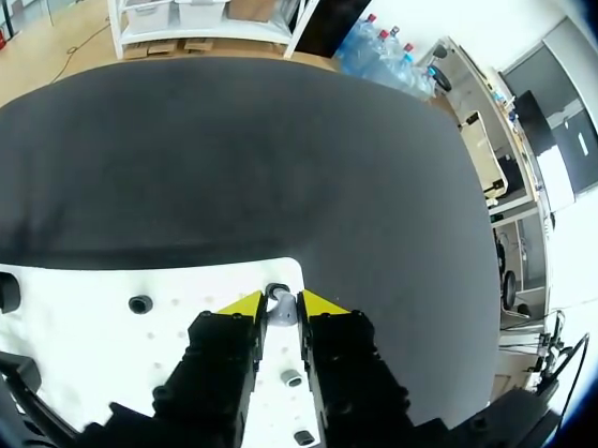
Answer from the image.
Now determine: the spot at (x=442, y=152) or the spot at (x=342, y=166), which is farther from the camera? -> spot at (x=442, y=152)
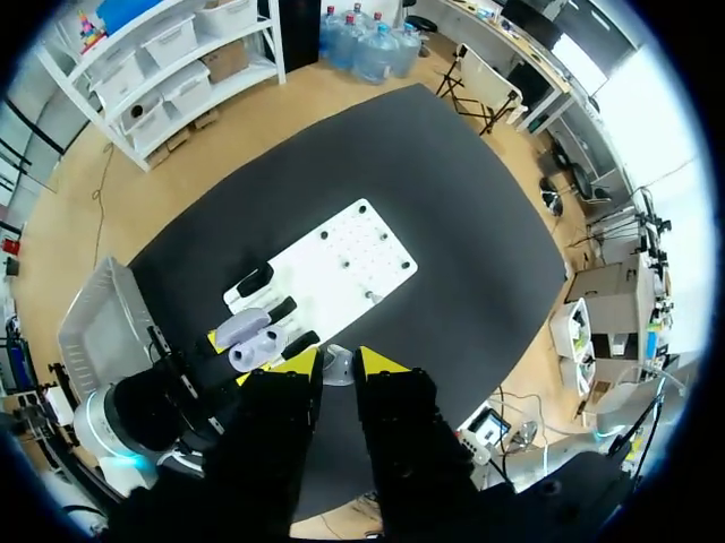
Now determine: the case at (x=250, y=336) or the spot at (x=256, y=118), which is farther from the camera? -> spot at (x=256, y=118)
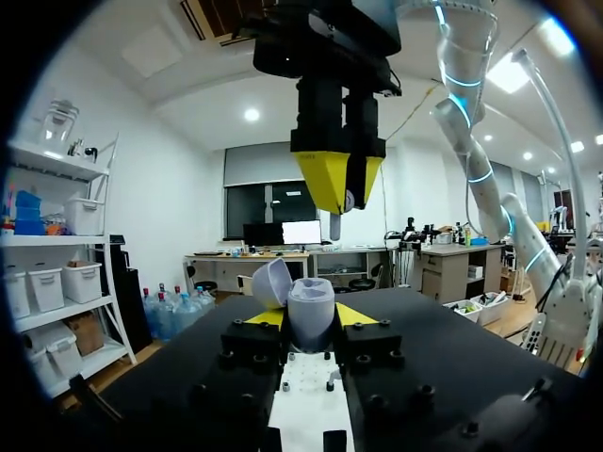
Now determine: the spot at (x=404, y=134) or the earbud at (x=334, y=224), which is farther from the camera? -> spot at (x=404, y=134)
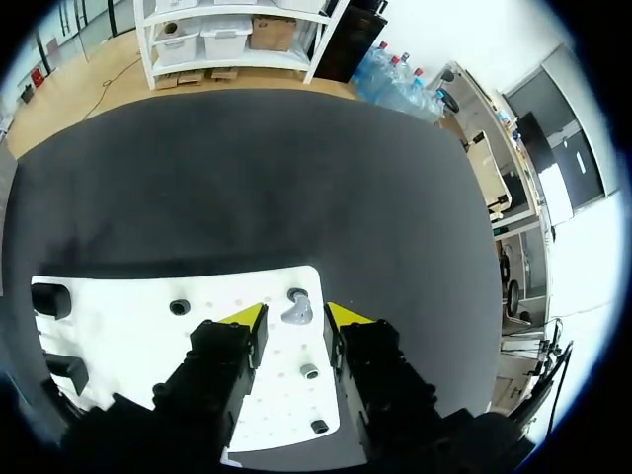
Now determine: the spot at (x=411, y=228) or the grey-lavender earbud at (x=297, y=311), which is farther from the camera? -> spot at (x=411, y=228)
